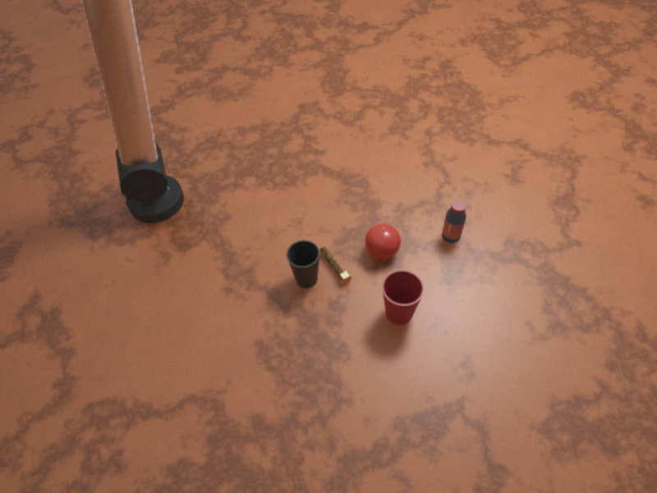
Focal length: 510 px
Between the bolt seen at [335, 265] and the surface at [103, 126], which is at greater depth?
The surface at [103, 126]

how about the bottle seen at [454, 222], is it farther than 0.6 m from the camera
Yes

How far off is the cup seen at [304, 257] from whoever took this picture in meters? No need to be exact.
1.07 m

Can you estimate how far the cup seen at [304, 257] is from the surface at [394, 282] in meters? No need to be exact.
0.20 m

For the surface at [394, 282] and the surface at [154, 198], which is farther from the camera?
The surface at [154, 198]

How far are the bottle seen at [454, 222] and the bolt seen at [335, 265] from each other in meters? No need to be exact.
0.27 m

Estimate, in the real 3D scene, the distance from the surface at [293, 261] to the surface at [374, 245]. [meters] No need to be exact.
0.17 m

